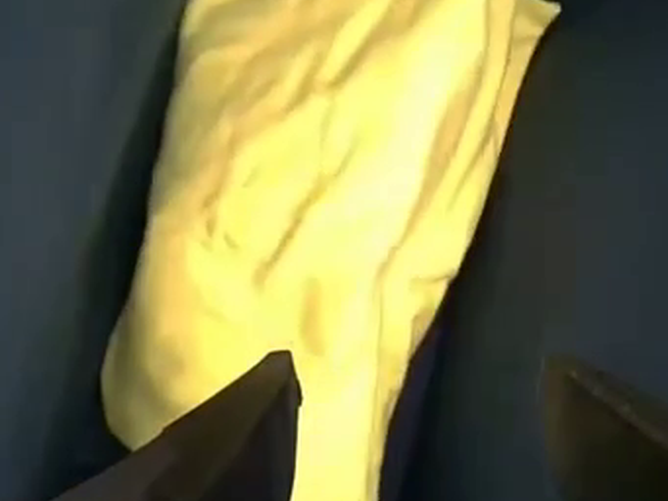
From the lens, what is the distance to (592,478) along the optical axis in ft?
0.276

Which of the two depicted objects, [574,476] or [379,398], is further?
[379,398]

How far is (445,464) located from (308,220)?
0.562 feet

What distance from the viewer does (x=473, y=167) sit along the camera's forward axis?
0.339 meters

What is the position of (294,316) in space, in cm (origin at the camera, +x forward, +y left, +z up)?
(28.7, 1.7, -3.0)

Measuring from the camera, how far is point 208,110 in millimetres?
297

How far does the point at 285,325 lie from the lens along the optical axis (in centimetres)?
28.6

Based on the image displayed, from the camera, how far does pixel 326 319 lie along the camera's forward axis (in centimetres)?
28.8

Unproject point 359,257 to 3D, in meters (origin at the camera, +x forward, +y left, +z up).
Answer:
(0.293, -0.012, -0.003)

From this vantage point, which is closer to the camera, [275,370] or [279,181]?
[275,370]

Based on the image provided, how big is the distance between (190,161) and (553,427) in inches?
9.07

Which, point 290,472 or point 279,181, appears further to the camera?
point 279,181

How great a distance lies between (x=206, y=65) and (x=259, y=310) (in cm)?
11.7

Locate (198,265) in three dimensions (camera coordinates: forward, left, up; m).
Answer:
(0.288, 0.060, -0.007)

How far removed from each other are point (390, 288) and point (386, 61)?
10.5cm

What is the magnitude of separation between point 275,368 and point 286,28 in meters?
0.236

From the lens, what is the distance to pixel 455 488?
0.346 meters

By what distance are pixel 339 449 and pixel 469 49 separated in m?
0.195

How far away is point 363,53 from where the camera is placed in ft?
0.964

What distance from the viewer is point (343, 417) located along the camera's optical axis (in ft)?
0.931

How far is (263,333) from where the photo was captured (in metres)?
0.284
